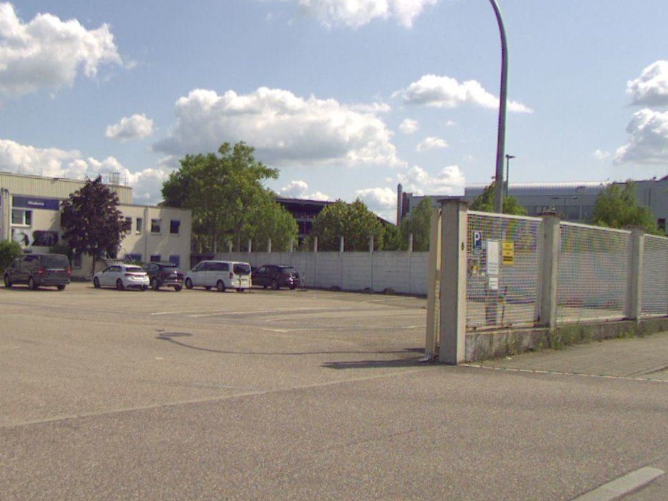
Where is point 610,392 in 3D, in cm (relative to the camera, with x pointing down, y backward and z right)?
(173, -970, 338)

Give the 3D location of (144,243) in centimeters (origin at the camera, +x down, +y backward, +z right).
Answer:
(-65, -5864, -1614)

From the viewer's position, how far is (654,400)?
9561 mm

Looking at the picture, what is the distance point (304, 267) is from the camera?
52689mm

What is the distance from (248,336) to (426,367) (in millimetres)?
4575

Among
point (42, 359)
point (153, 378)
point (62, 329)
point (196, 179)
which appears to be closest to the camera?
point (153, 378)

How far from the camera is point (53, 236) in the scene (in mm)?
52298

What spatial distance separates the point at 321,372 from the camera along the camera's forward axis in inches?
392

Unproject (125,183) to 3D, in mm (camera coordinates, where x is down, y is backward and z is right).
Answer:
(-7050, -73502, -22282)

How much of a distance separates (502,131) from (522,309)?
10.7ft

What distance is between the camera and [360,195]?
229 feet

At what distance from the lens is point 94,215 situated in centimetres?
5066

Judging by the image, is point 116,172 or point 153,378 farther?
point 116,172

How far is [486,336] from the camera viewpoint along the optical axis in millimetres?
12237

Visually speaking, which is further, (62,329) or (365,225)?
(365,225)

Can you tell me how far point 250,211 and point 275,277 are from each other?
2126 centimetres

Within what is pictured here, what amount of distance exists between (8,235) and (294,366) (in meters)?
45.8

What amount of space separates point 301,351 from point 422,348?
2.47 meters

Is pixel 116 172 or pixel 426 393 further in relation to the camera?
pixel 116 172

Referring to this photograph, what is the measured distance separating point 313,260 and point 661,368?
40.0 m

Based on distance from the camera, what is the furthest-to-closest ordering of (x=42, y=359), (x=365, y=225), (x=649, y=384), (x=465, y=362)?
(x=365, y=225), (x=465, y=362), (x=649, y=384), (x=42, y=359)

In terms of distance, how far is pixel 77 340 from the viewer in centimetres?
1255

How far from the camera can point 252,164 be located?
6152cm
